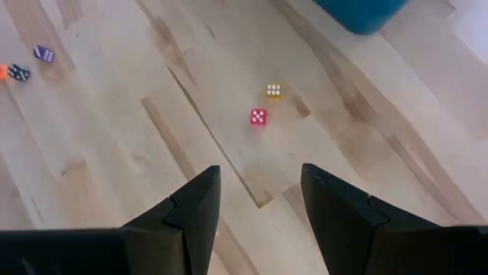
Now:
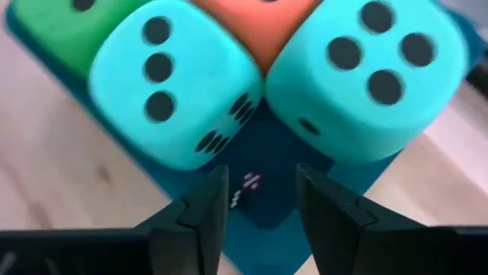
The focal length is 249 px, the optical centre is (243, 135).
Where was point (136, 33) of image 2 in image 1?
out of view
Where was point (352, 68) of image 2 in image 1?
out of view
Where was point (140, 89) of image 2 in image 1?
out of view
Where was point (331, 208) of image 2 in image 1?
on the gripper
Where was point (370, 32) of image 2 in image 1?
out of view
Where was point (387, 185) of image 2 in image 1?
out of view
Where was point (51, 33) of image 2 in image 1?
out of view
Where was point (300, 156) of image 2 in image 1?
out of view
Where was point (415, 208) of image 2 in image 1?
out of view
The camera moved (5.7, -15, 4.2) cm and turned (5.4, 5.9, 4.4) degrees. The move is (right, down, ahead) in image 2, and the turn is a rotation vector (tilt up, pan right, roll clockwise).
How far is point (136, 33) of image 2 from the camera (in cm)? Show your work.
Match in image 1: out of view, so can't triangulate
Depth ≈ 13.8 cm
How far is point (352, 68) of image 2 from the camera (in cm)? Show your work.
Match in image 1: out of view, so can't triangulate
Depth ≈ 11.8 cm
